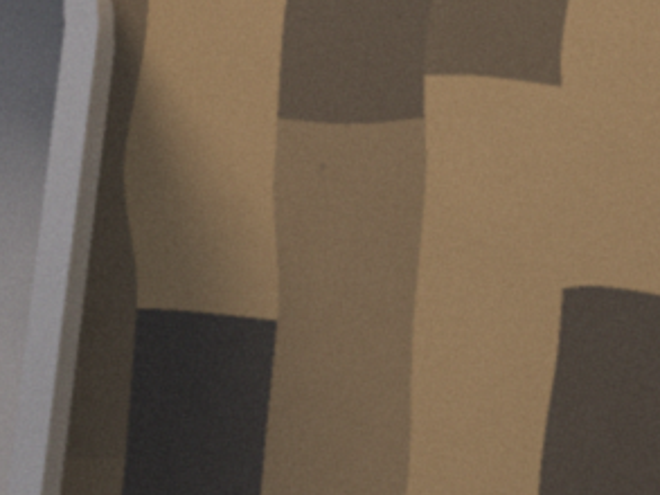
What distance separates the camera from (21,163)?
25.1 centimetres

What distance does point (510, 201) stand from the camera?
0.263 meters

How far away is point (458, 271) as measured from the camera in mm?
263

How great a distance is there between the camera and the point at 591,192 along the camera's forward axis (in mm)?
264

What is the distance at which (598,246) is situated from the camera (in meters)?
0.265

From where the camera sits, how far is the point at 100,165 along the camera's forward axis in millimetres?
255

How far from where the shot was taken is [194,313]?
0.849 feet

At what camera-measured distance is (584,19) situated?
0.262 metres
